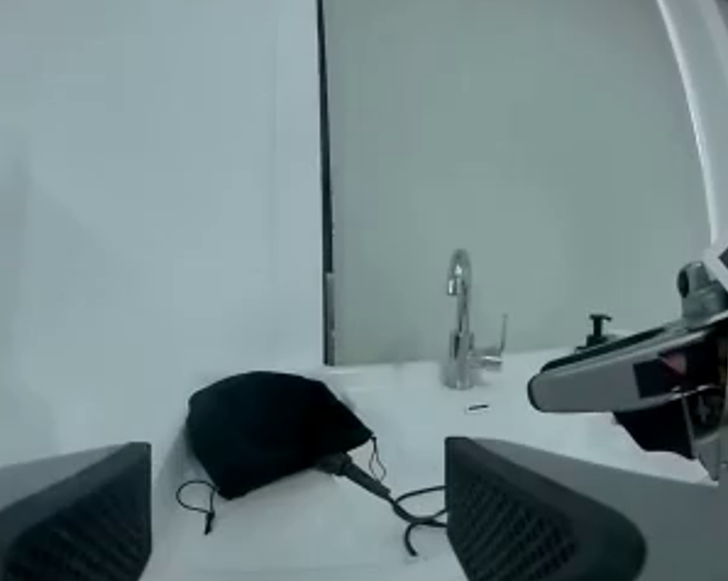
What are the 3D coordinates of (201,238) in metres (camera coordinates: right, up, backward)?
(-0.306, 0.099, -0.647)

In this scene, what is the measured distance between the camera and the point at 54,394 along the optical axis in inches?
22.71

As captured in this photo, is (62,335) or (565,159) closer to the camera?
(62,335)

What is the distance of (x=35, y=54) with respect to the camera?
1.833ft

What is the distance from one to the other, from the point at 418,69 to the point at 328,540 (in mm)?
1050

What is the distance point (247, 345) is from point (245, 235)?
0.687 ft

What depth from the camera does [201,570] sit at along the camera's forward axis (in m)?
0.220

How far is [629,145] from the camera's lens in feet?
3.596

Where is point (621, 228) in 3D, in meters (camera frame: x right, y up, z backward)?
(0.818, 0.183, -1.067)

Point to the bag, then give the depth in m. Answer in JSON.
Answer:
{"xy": [272, 428], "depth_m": 0.415}

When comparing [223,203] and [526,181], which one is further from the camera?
[526,181]

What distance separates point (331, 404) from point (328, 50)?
87.5 centimetres

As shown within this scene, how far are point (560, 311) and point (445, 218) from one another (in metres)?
0.425

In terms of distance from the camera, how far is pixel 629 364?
181 mm

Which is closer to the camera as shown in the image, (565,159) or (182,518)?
(182,518)

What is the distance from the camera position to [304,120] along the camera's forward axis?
0.694 metres

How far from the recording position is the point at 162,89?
2.071 feet

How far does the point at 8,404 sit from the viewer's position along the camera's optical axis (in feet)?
1.801
